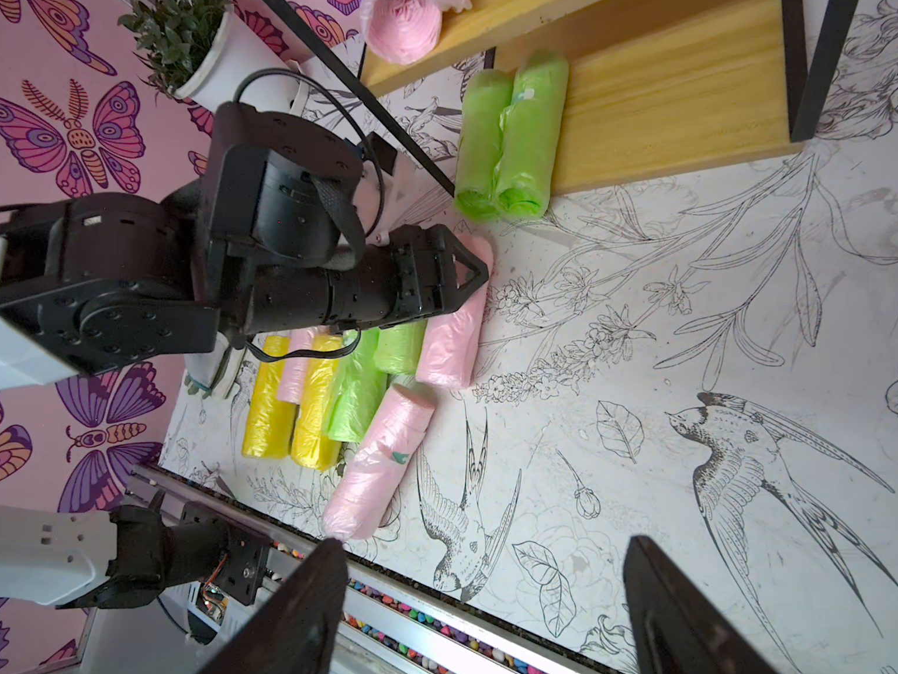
(1) If the photo were rotated 90 degrees clockwise, would the green roll at (529,120) appear above or below the pink roll at (373,471)? Format: JSON
Solution: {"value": "below"}
(2) After rotating the photo 90 degrees clockwise, is the pink roll at (373,471) higher or lower than the green roll at (529,120)? Format: JSON
Solution: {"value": "higher"}
(3) Rotate this image 180 degrees: would the pink roll at (373,471) then appear higher than the green roll at (529,120)? Format: JSON
Solution: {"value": "yes"}
